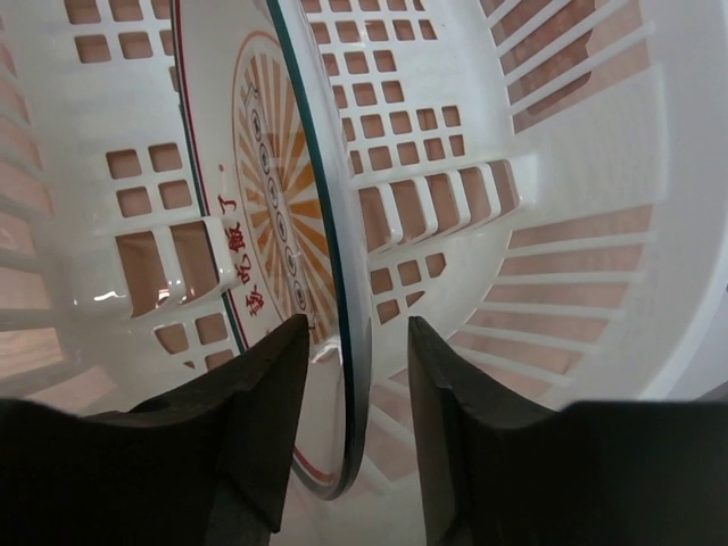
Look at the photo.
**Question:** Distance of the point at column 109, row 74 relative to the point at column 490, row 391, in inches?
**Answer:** Close to 10.5 inches.

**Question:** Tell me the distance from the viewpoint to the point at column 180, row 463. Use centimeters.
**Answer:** That's 5.4 centimeters.

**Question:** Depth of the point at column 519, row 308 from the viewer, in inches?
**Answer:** Roughly 10.3 inches from the viewpoint.

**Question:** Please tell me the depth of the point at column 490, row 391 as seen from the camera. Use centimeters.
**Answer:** The depth is 8.4 centimeters.

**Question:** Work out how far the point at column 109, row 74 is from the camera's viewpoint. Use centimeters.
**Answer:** Estimated at 24.5 centimeters.

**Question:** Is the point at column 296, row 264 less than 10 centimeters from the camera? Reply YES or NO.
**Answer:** NO

